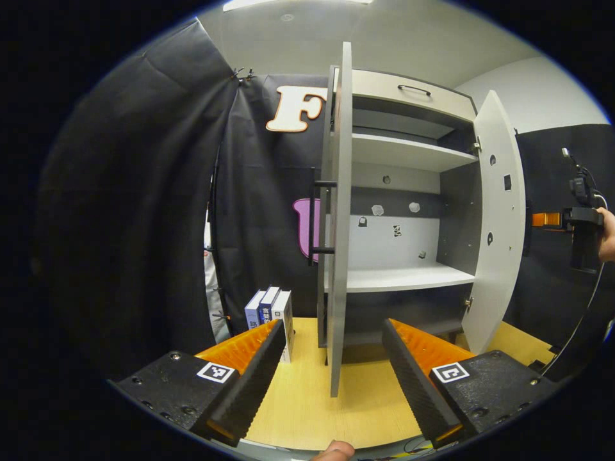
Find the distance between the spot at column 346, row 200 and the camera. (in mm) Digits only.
226
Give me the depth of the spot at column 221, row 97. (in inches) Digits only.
24.9
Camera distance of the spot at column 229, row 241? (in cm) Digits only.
77.6
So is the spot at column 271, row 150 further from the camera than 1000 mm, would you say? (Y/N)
N
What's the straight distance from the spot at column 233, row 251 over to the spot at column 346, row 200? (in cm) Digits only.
66.6
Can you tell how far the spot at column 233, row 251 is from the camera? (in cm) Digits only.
78.1
